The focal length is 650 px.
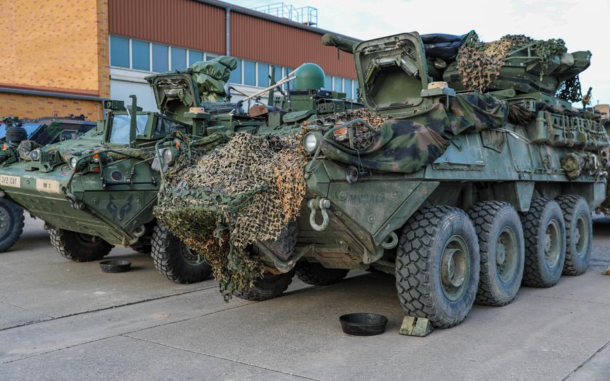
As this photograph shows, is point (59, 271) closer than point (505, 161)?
No

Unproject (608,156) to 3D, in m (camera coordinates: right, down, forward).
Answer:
(5.03, -0.56, 10.85)

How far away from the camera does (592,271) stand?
8.70 meters

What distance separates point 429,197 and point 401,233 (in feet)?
1.76

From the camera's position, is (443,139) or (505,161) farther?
(505,161)

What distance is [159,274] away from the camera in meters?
8.73

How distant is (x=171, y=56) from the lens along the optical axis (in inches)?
848

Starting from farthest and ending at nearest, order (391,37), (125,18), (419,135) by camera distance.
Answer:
(125,18) > (391,37) > (419,135)

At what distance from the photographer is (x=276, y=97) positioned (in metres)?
11.8

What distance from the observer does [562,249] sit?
782 cm

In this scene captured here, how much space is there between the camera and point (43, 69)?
71.3 ft

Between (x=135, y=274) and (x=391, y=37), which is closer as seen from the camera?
(x=391, y=37)

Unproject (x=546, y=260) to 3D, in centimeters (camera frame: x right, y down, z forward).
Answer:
(284, 82, 768)

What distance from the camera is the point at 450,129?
18.4ft

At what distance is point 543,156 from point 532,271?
4.45 ft

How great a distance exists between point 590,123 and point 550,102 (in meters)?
1.16

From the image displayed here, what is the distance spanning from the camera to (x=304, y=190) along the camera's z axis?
16.1 feet

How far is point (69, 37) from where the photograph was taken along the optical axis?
816 inches

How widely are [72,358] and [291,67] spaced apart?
2145 centimetres

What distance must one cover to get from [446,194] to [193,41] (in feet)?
56.9

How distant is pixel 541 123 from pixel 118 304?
510 cm

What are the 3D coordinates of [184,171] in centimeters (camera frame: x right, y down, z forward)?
(-105, -17, 572)

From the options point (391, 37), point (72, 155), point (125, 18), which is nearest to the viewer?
point (391, 37)
